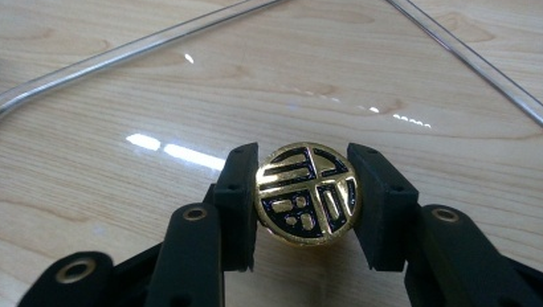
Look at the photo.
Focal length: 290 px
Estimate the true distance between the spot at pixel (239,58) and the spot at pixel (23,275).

0.136 meters.

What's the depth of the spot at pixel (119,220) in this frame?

0.120 meters.

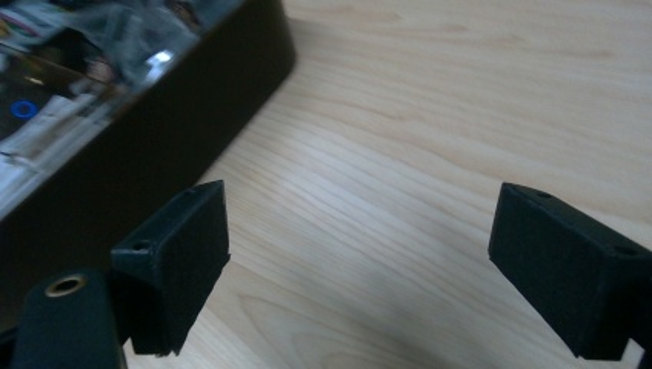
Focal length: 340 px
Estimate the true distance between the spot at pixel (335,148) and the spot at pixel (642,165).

0.146 meters.

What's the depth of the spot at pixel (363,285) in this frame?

0.145 meters.

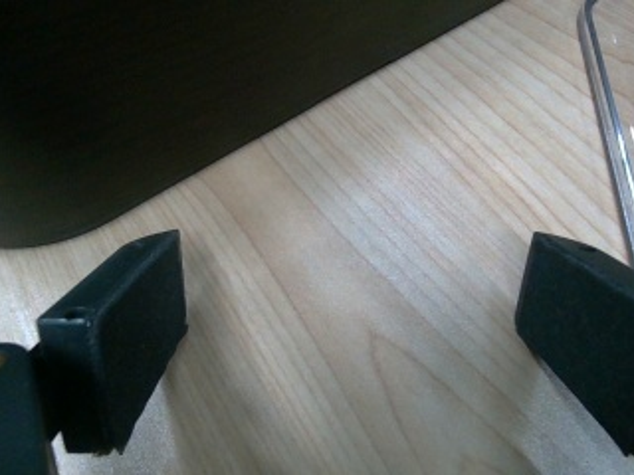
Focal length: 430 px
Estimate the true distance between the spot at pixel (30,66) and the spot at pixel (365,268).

0.079 meters.

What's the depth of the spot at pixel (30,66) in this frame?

0.071 meters.

